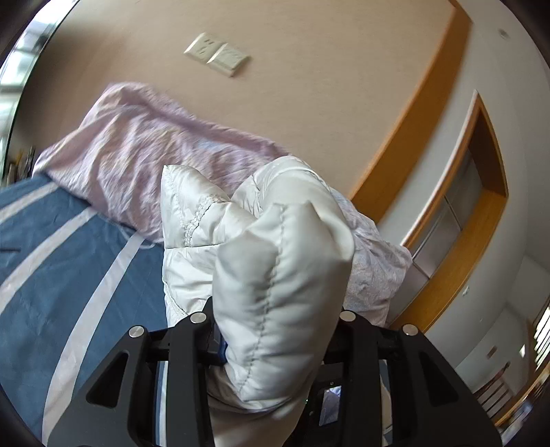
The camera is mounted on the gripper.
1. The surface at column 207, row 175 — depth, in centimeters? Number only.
41.2
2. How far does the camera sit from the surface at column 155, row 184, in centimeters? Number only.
36.9
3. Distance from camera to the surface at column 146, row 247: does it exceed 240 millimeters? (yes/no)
yes
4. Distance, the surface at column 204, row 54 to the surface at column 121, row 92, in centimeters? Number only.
25.2
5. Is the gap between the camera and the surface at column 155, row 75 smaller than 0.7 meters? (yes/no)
yes
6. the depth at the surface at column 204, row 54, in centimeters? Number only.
43.2
